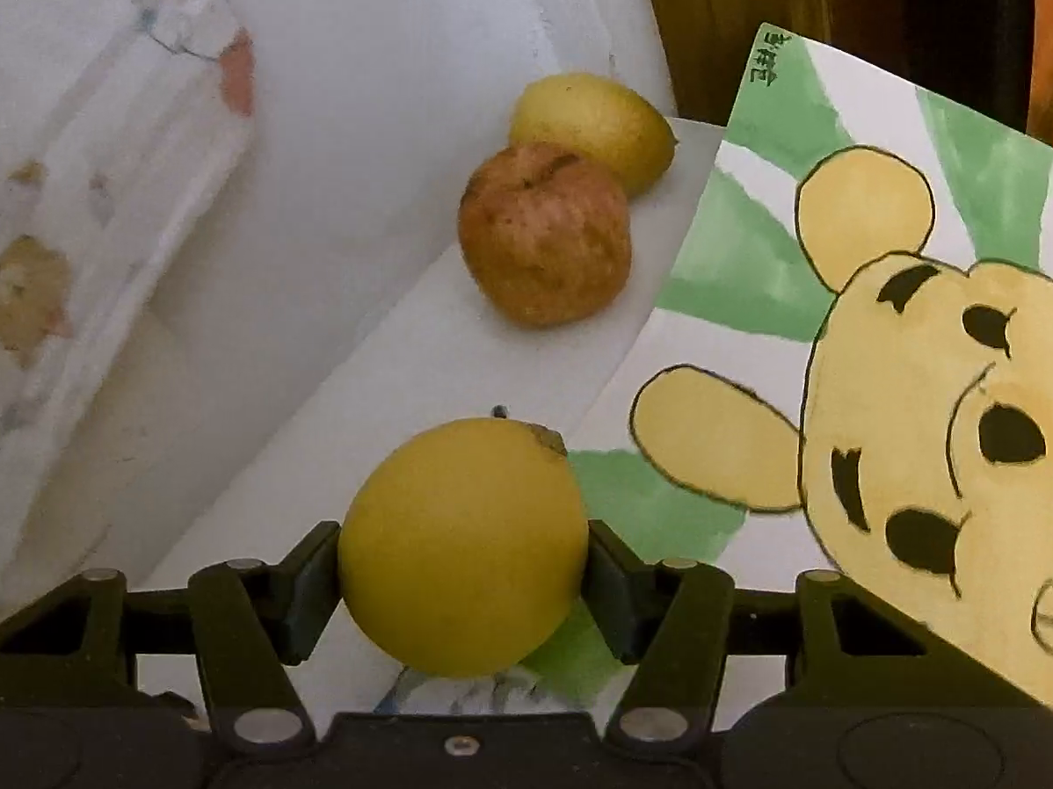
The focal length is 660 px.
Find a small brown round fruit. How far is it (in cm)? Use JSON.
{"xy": [544, 218], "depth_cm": 20.2}
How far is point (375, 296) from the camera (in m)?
0.267
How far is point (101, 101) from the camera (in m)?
0.144
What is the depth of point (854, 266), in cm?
19.3
